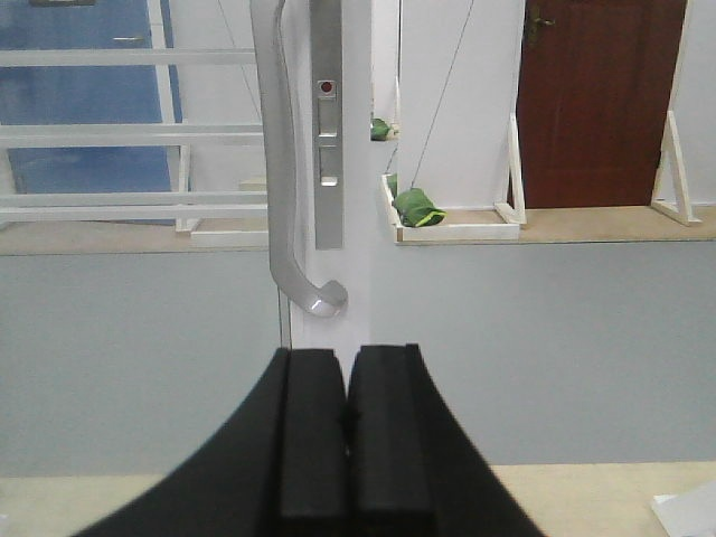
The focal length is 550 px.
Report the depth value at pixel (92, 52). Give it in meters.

0.46 m.

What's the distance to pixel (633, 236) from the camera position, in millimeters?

2689 mm.

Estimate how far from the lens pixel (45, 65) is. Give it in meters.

0.47 m.

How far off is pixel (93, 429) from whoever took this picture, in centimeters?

154 cm.

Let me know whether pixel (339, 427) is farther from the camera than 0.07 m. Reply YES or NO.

YES.

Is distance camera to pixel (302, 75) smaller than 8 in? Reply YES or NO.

NO.

